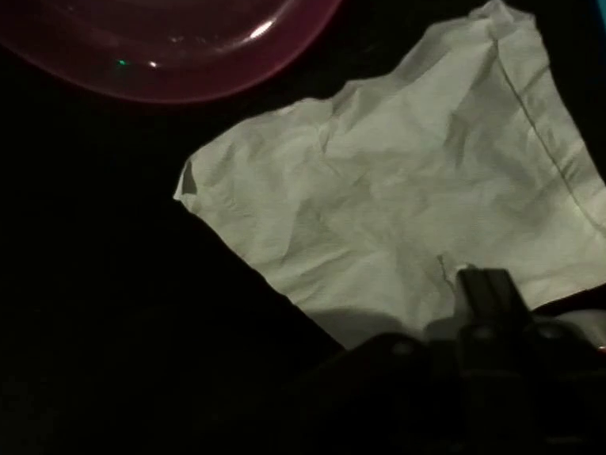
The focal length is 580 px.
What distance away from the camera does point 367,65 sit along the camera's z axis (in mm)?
273

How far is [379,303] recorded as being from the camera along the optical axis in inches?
14.22

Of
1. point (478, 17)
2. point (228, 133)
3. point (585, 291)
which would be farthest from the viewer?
point (585, 291)

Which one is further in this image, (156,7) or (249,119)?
(249,119)

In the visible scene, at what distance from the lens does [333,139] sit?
0.294 meters

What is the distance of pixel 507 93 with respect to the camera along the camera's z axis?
26.8 cm

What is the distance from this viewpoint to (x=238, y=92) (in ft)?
0.869

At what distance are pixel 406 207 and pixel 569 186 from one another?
0.087 meters

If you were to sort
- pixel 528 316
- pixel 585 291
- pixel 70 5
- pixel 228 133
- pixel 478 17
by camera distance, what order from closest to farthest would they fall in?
pixel 528 316 → pixel 478 17 → pixel 70 5 → pixel 228 133 → pixel 585 291

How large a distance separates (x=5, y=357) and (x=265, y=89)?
0.293 metres

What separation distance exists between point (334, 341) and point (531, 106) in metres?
0.204

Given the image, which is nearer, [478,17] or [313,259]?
[478,17]

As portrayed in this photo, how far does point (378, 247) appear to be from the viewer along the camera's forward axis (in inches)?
13.22

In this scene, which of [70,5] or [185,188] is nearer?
[70,5]

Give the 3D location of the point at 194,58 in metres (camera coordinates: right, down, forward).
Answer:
(-0.048, -0.076, 0.274)

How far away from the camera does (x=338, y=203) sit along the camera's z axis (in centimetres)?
31.8

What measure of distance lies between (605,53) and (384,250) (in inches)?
6.03

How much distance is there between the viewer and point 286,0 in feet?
0.831

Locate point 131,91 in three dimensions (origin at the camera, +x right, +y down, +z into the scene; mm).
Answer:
(-76, -61, 275)

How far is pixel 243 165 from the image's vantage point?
313mm

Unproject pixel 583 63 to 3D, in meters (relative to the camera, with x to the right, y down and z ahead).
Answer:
(0.129, -0.076, 0.257)

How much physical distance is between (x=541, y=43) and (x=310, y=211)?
0.474ft

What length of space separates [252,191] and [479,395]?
241mm
